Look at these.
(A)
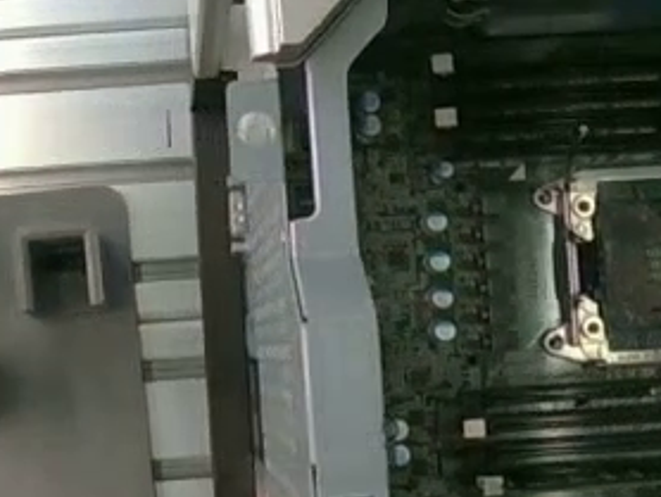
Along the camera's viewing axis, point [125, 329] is 0.362 meters out.
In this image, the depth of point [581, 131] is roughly 0.385 meters.
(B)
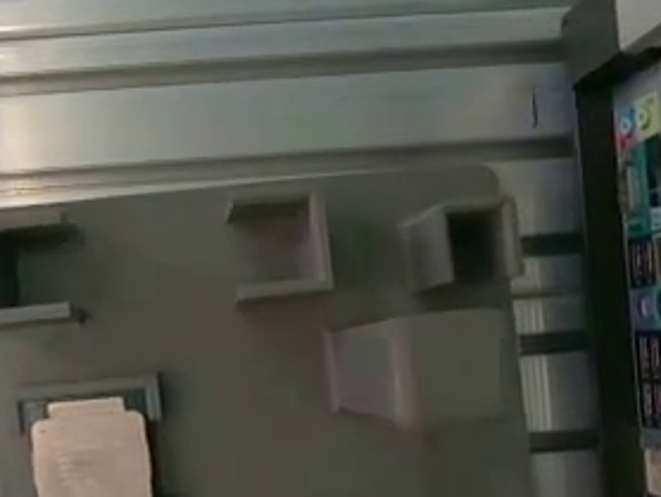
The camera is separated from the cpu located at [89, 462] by 0.337 meters.
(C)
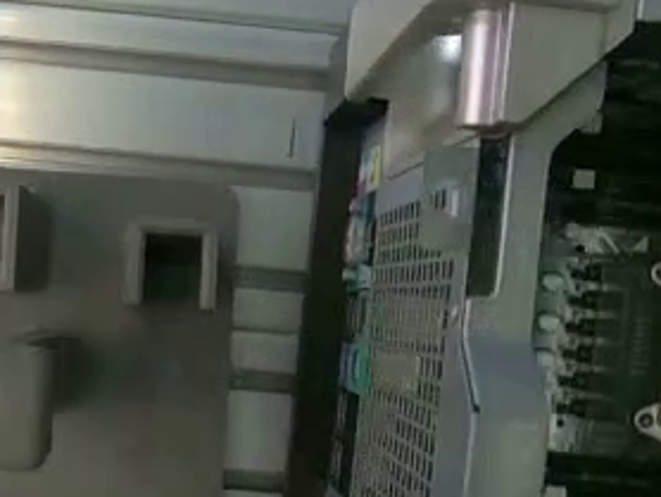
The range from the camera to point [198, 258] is 0.340 meters.
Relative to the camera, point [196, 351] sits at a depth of 0.359 meters.
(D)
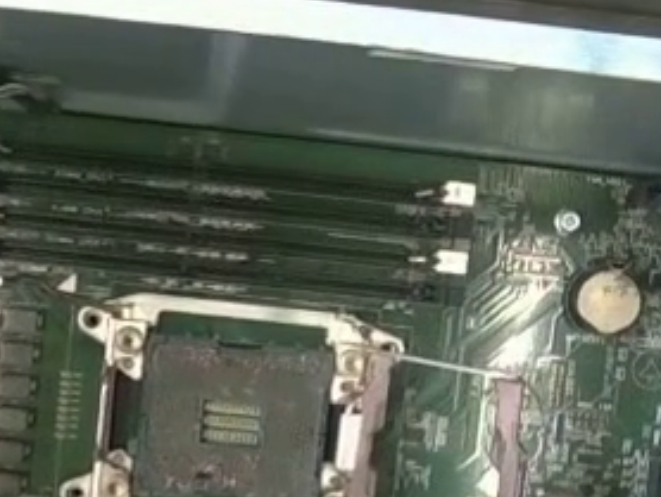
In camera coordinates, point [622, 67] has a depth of 0.161 meters.
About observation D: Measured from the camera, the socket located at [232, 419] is 0.294 meters away.
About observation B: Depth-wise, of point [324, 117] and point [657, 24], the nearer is point [657, 24].
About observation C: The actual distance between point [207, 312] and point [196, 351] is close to 0.015 meters.
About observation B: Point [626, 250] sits 0.384 meters from the camera.
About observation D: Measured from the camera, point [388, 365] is 0.301 meters away.
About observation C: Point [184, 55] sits 0.369 meters from the camera.
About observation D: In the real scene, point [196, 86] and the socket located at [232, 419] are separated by 0.105 meters, point to point.
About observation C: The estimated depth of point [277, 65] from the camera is 0.375 meters.
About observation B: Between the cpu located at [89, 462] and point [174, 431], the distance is 0.037 meters.
